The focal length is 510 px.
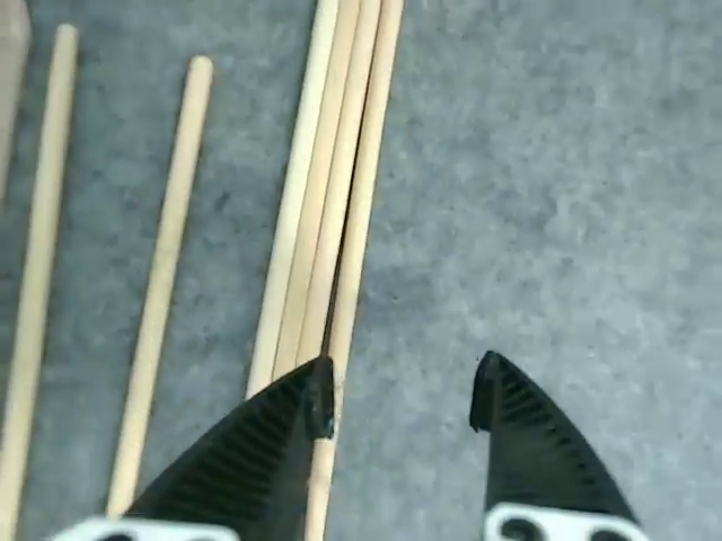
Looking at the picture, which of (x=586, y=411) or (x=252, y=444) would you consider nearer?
(x=252, y=444)

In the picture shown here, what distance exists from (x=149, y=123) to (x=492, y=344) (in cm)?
11.3

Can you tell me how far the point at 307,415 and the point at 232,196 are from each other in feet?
0.21

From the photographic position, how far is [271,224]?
141mm

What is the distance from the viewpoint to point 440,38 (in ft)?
0.49

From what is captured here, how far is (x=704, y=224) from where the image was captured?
0.16 m

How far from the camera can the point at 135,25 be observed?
138mm

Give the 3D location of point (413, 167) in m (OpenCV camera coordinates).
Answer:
(0.011, -0.030, 0.147)

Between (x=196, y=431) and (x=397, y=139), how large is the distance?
9.8cm

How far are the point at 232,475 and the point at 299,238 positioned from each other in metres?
0.07

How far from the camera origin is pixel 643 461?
0.15 metres

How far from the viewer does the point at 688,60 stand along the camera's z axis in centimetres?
15.9

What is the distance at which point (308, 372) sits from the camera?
0.12 m

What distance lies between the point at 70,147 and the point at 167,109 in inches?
1.06

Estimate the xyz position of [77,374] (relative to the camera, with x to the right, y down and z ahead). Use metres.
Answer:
(-0.078, 0.027, 0.133)

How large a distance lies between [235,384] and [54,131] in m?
0.08

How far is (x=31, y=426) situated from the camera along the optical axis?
13.1 centimetres

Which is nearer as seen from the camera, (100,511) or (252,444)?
(252,444)

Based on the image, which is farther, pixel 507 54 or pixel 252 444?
pixel 507 54

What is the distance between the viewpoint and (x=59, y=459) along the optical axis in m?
0.13

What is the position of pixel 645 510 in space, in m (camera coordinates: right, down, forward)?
(0.081, 0.072, 0.152)
